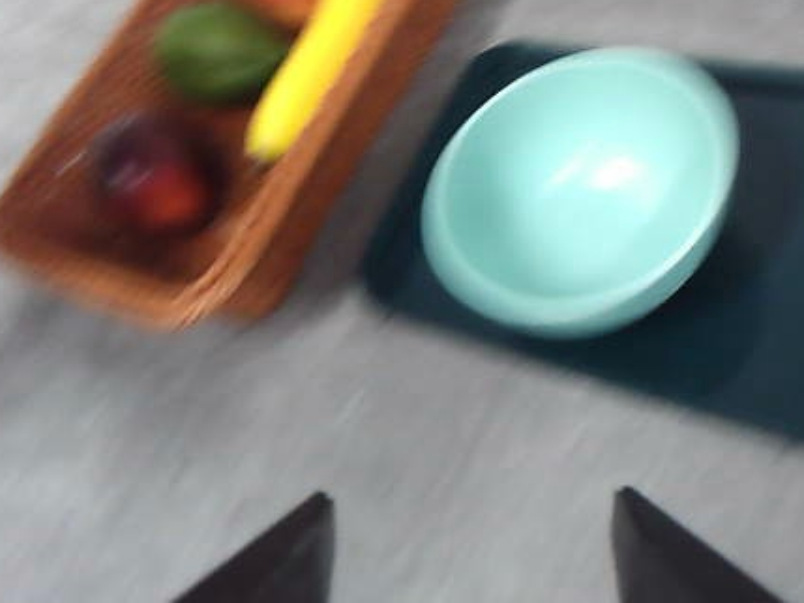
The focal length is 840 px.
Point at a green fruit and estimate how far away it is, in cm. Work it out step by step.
Position in the image: (220, 47)
Endpoints: (184, 99), (245, 7)
Apparent size = √((245 − 184)² + (99 − 7)²) = 110 px
True size ≈ 6.2 cm
Distance from the camera = focal length × true size ÷ apparent size = 840 × 6.2 ÷ 110 = 47.3 cm
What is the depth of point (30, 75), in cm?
63.9
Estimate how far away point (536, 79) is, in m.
0.362
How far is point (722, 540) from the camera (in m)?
0.306
